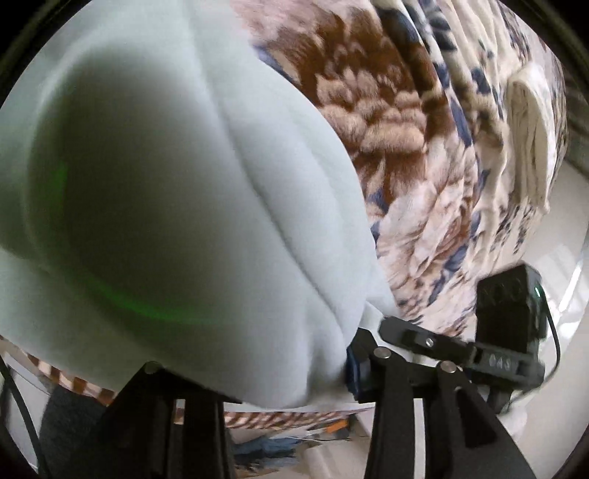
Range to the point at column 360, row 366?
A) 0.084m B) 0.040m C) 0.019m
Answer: A
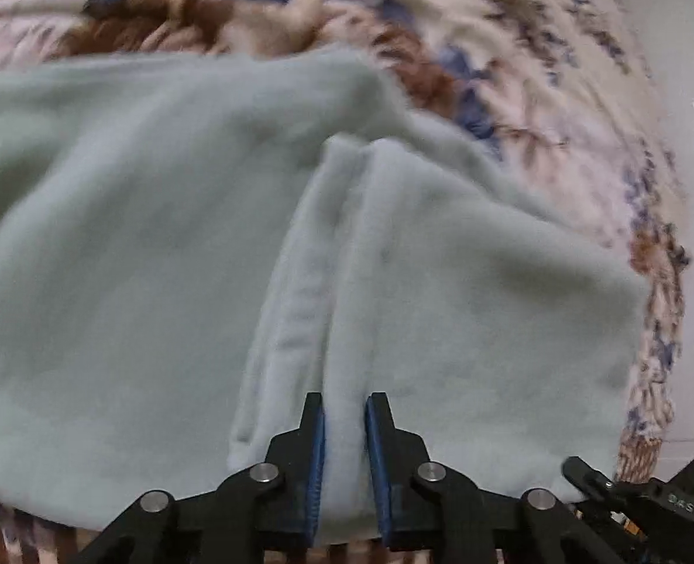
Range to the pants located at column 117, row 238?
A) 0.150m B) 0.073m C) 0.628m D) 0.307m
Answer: A
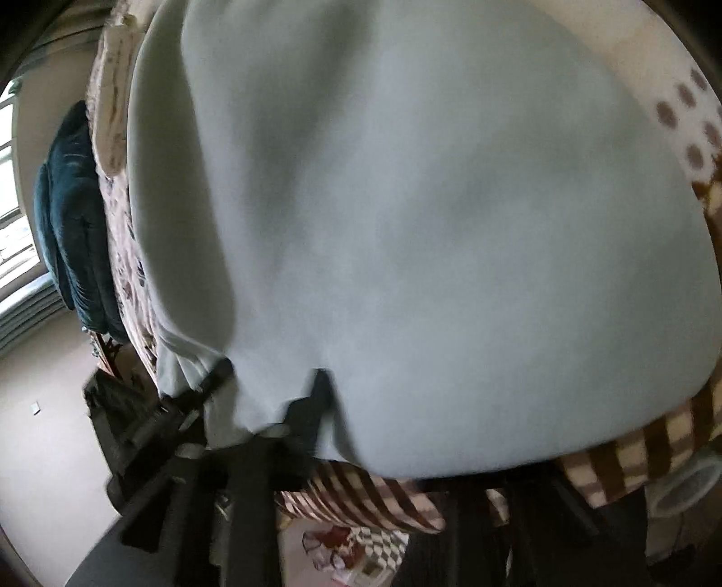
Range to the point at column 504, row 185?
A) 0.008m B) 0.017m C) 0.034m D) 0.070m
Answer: D
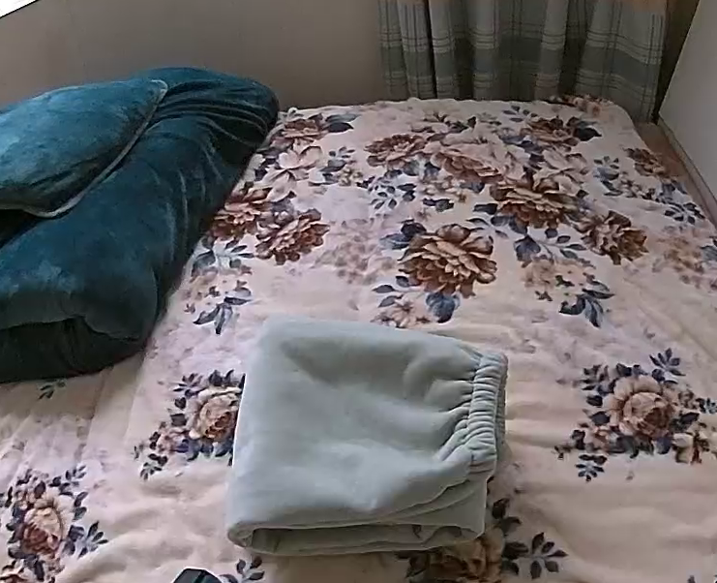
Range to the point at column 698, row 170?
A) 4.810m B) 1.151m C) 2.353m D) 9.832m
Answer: B
